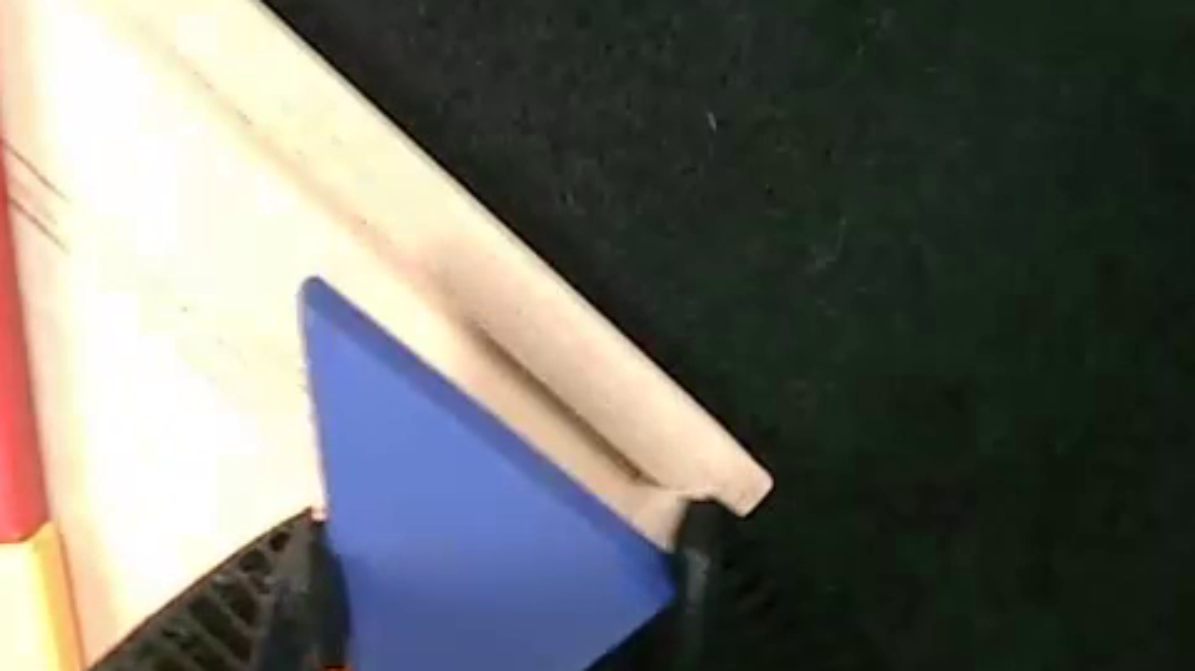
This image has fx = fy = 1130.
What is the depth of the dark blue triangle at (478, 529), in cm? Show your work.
Real size ≈ 3.0 cm
Edge pixels: (335, 551), (606, 510)
Size in pixels = √((606 - 335)² + (551 - 510)²) = 274 px
Depth = focal length × real size / size in pixels = 1130 × 3.0 / 274 = 12.4 cm
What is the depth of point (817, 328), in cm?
13.6
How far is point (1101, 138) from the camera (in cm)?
13.1
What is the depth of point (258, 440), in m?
0.135
